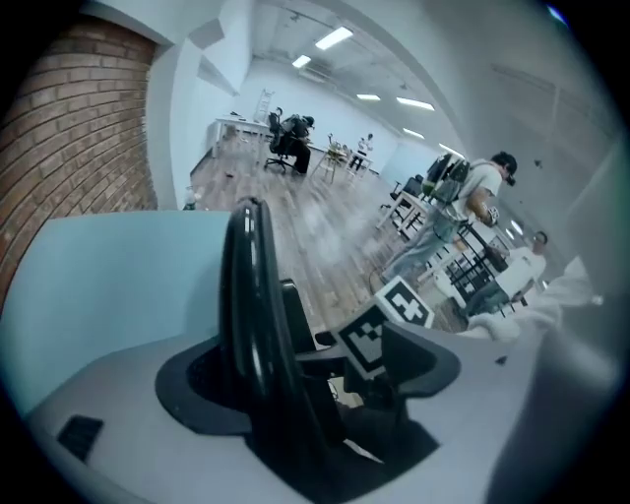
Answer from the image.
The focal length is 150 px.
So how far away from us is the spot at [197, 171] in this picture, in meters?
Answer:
1.80 metres or so.
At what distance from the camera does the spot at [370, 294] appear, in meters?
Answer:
Around 1.39 metres.
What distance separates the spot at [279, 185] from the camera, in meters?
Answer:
It's 2.29 metres away.
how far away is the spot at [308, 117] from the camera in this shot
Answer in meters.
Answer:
The camera is 2.22 metres from the spot at [308, 117].
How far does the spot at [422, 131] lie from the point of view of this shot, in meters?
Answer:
Estimated at 4.29 metres.
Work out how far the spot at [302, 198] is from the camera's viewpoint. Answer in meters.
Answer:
Looks like 2.25 metres.
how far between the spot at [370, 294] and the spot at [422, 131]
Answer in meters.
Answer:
approx 7.28 metres
